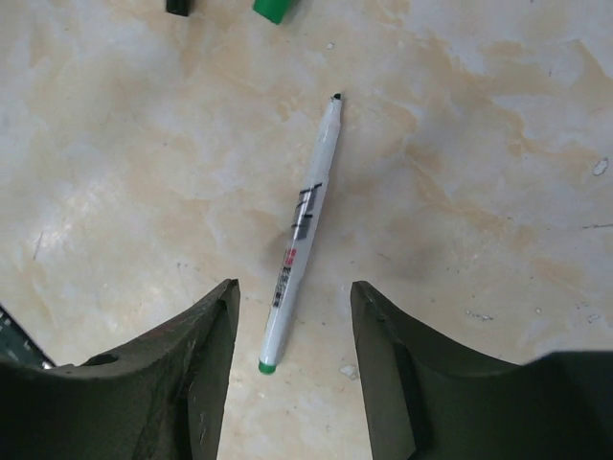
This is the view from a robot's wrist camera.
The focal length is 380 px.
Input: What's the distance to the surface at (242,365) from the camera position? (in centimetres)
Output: Roughly 19.5 cm.
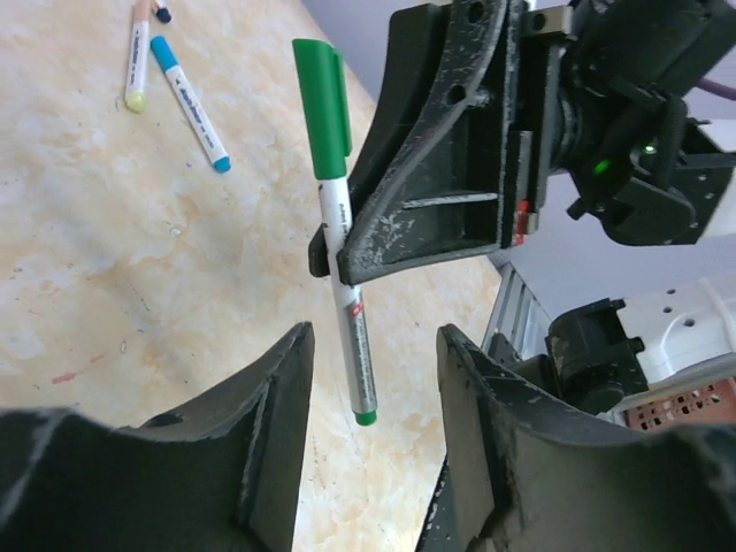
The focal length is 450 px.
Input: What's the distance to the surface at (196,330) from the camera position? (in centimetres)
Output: Roughly 26.1 cm.
